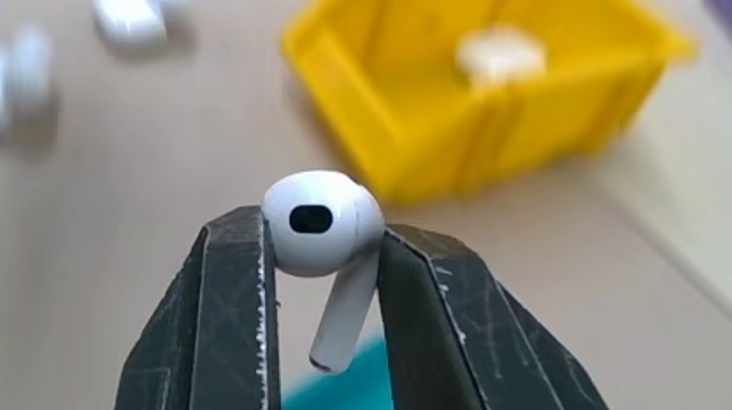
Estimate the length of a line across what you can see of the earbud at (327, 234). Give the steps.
Actual size ≈ 2.8 cm
Endpoints: (312, 173), (356, 346)
Size in the image = √((356 - 312)² + (346 - 173)²) = 179 px
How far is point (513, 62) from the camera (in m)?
0.405
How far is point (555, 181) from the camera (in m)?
0.373
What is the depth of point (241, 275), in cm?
7.4
